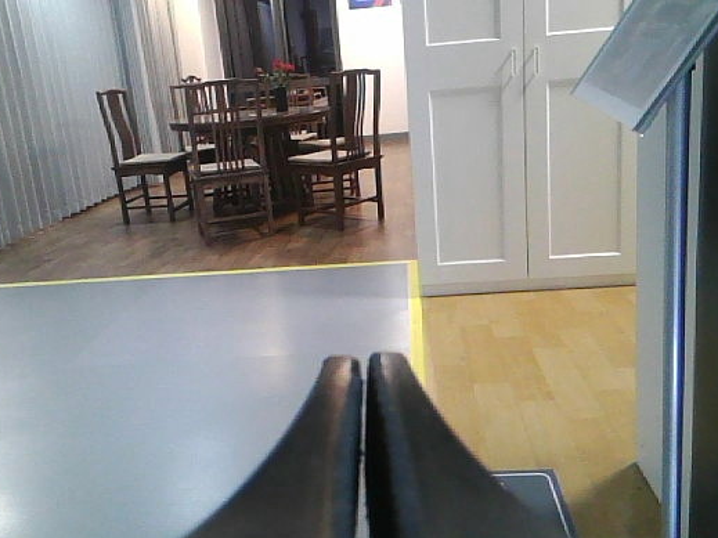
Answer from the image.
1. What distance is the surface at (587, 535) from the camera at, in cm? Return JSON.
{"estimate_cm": 148.9}
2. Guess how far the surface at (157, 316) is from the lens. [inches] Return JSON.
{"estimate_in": 121.1}
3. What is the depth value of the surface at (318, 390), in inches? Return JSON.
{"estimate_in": 3.9}
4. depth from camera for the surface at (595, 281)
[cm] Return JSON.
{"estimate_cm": 283.8}
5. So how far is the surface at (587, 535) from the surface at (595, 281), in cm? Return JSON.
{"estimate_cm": 152.8}
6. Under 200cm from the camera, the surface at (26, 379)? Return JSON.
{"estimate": false}
